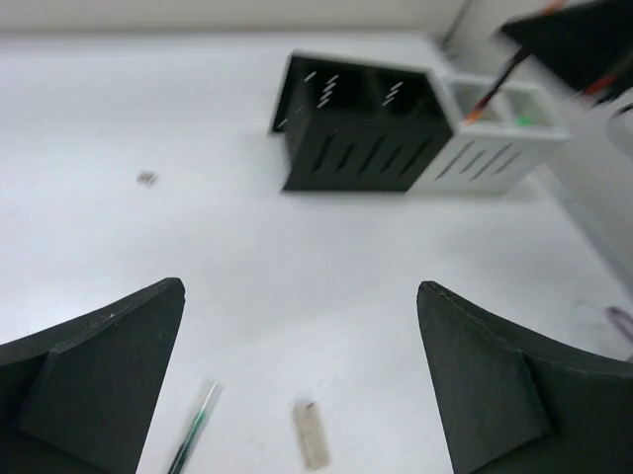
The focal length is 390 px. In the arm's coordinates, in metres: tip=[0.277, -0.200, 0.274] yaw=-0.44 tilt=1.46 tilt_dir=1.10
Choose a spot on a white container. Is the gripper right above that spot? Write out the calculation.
White container: pixel (475, 162)
Going straight down, the gripper lands at: (224, 404)
Error right in the image ≈ 0.284 m
Error up in the image ≈ 0.306 m
Image right, in the arm's axes = (cos(yaw), sin(yaw)) = (cos(-0.44), sin(-0.44)) = (0.905, -0.426)
Image up, in the arm's axes = (-sin(yaw), cos(yaw)) = (0.426, 0.905)
Move = error right * image right + error up * image up = 0.284 * (0.905, -0.426) + 0.306 * (0.426, 0.905) = (0.387, 0.156) m
Target = tip + move = (0.277, -0.200) + (0.387, 0.156) = (0.664, -0.044) m
Length of the move = sqrt(0.387^2 + 0.156^2) = 0.417 m
Lined up (within 0.02 m)? 0.417 >= 0.02, so no
